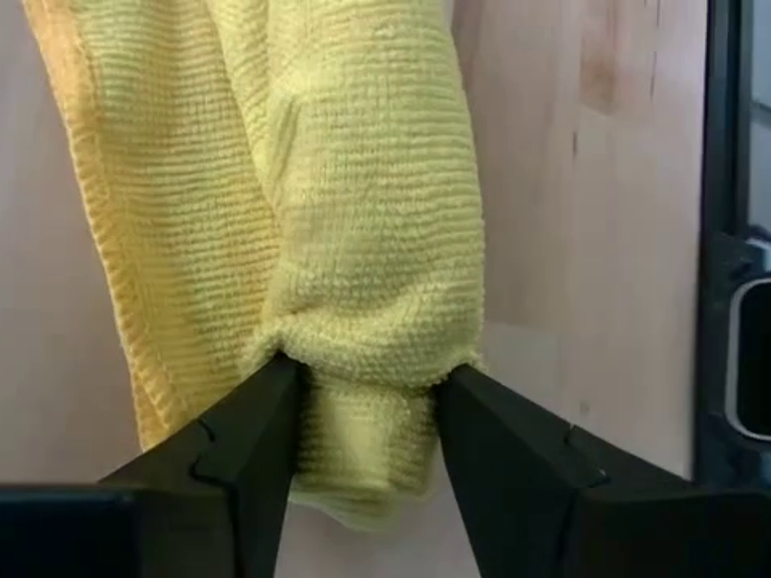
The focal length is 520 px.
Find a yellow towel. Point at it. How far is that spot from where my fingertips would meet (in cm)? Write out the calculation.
Where the fingertips would meet: pixel (375, 384), depth ~ 11.0 cm
Yellow towel: pixel (355, 241), depth ~ 9.3 cm
Ahead = object depth - fingertip depth = 9.3 - 11.0 = -1.7 cm
Right of the fingertips ~ -0.5 cm
Down from the fingertips ~ -2.8 cm
Distance = sqrt(ahead**2 + right**2 + down**2) = sqrt((-1.7)**2 + (-0.5)**2 + (-2.8)**2) = 3.3 cm
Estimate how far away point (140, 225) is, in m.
0.104
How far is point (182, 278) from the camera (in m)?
0.105
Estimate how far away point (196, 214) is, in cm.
10.6
